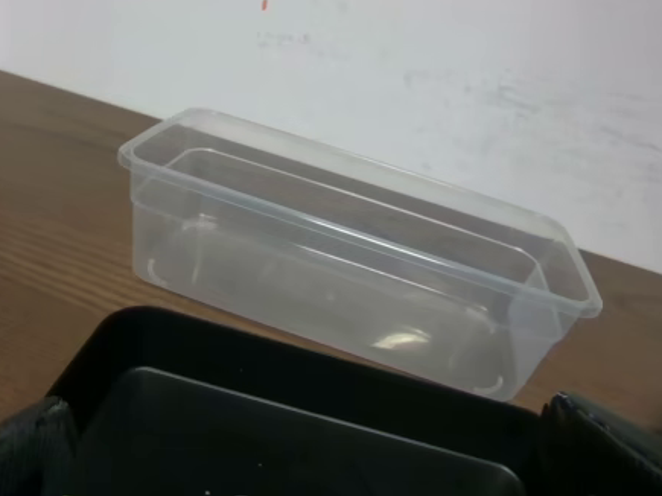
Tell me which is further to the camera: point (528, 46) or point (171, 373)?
point (528, 46)

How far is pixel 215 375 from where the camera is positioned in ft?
0.958

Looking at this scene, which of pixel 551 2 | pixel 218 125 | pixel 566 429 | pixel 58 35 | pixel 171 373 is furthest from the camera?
pixel 58 35

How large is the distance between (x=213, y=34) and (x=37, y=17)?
227mm

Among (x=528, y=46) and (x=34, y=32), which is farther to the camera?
(x=34, y=32)

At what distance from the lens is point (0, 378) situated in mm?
264

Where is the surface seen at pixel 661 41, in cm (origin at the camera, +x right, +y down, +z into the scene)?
(32.9, -20.6, 50.2)

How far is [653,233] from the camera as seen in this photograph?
1.964ft

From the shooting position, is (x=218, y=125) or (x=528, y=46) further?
(x=528, y=46)

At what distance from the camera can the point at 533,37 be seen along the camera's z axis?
1.694ft

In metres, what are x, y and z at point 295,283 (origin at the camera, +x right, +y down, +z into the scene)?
(-0.023, 0.024, 0.326)

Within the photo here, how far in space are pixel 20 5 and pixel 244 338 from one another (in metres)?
0.559

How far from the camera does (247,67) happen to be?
573 millimetres

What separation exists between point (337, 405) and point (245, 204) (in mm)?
132

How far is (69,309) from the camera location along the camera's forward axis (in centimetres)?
31.9

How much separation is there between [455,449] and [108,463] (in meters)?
0.196

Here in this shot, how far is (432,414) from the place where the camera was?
0.294 metres

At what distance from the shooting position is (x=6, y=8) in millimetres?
580

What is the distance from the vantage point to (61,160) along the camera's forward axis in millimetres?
476

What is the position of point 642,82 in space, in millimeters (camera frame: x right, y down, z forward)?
(323, -171, 522)

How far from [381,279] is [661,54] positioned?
0.419 meters

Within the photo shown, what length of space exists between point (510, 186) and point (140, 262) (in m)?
0.435

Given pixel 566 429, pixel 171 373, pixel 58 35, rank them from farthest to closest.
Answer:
pixel 58 35
pixel 171 373
pixel 566 429
